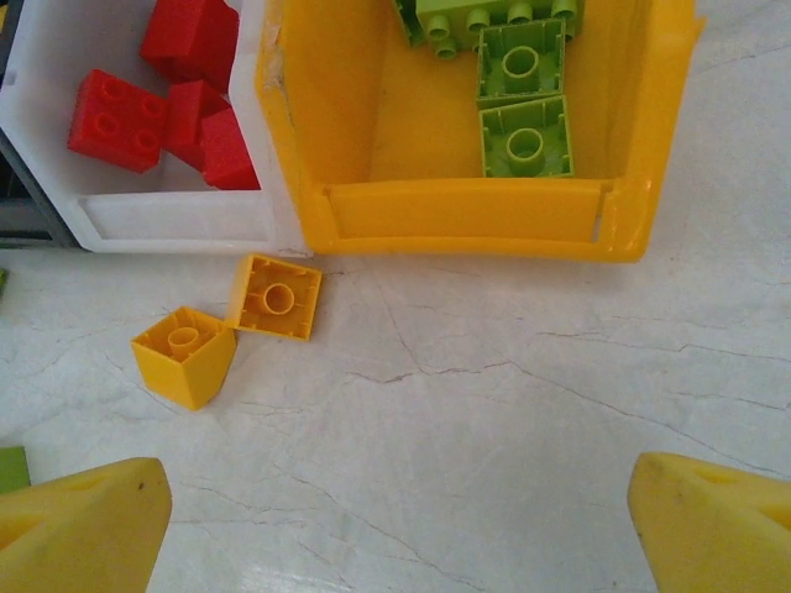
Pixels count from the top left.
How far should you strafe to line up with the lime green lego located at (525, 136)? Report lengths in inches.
right by 1.9

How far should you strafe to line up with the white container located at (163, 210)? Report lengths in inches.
left by 3.8

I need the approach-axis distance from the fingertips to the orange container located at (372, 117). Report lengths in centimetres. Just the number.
16.2

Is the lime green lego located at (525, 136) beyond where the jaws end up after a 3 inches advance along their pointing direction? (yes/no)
yes

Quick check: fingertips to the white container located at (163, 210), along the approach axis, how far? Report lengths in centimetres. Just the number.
13.0

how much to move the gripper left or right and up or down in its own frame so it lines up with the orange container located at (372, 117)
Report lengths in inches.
left by 0.4, then up by 1.9

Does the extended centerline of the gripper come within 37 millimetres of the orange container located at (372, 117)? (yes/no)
no

